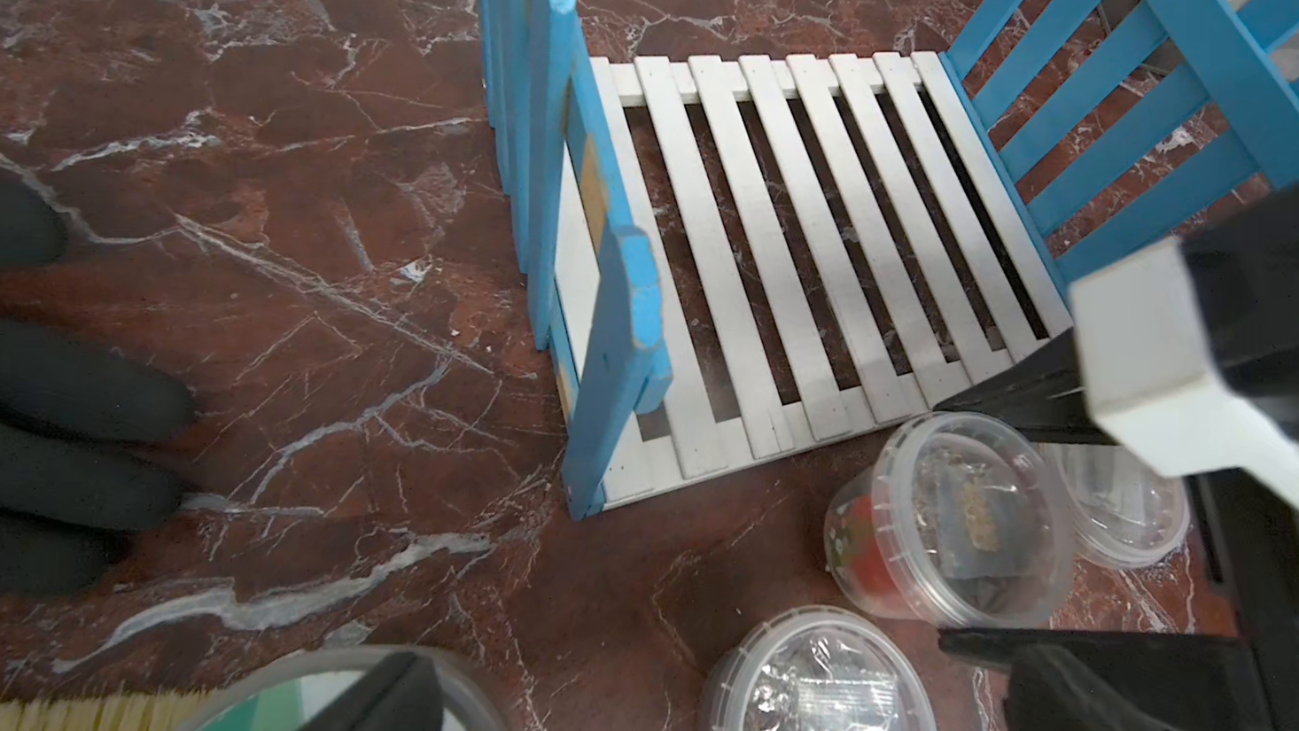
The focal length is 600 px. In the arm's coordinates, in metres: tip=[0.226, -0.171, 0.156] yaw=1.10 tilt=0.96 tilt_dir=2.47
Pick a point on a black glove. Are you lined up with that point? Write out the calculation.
Black glove: pixel (13, 392)
Going straight down, the gripper lands at: (611, 669)
Error right in the image: about -0.199 m
Error up in the image: about 0.075 m
Image right, in the arm's axes = (cos(yaw), sin(yaw)) = (cos(1.10), sin(1.10)) = (0.454, 0.891)
Image up, in the arm's axes = (-sin(yaw), cos(yaw)) = (-0.891, 0.454)
Move = error right * image right + error up * image up = -0.199 * (0.454, 0.891) + 0.075 * (-0.891, 0.454) = (-0.157, -0.143) m
Target = tip + move = (0.226, -0.171) + (-0.157, -0.143) = (0.069, -0.314) m
Length of the move = sqrt((-0.157)^2 + (-0.143)^2) = 0.212 m
Lined up (within 0.02 m)? 0.212 >= 0.02, so no
